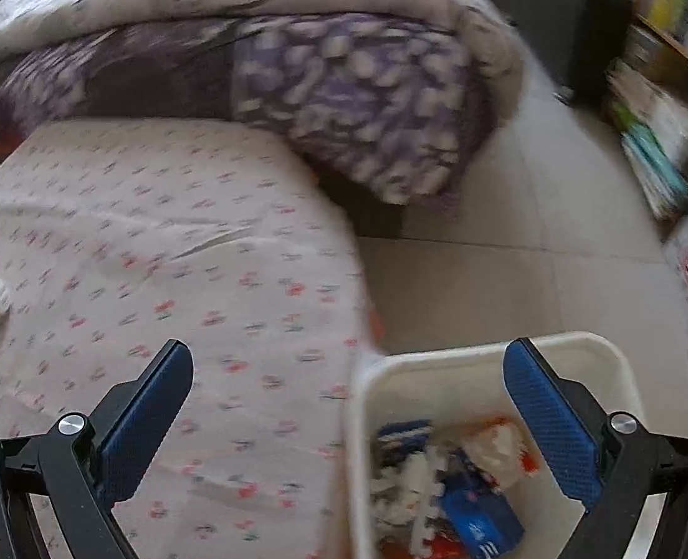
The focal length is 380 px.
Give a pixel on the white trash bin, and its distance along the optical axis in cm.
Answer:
(494, 358), 26.5 cm

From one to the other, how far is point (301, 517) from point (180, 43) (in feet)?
1.711

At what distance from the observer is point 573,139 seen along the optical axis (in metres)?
0.835

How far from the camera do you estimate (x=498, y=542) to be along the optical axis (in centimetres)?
33.3

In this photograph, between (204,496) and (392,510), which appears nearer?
(204,496)

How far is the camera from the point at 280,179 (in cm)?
37.4

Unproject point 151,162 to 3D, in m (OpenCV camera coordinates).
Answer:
(-0.216, -0.125, 0.377)

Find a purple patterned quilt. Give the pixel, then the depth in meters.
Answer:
[351, 93], 0.394 meters

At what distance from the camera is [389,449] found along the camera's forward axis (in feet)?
1.292

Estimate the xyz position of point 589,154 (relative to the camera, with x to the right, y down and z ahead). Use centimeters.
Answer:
(63.2, -30.3, 80.2)

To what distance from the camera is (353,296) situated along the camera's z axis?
302mm

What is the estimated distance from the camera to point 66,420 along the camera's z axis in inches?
2.56

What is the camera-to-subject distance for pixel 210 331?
276 mm

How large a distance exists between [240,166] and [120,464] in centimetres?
35.3

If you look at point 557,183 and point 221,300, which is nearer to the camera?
point 221,300

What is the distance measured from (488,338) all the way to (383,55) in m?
0.422

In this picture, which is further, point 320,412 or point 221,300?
point 221,300

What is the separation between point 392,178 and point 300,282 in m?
0.192

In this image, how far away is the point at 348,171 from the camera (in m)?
0.464
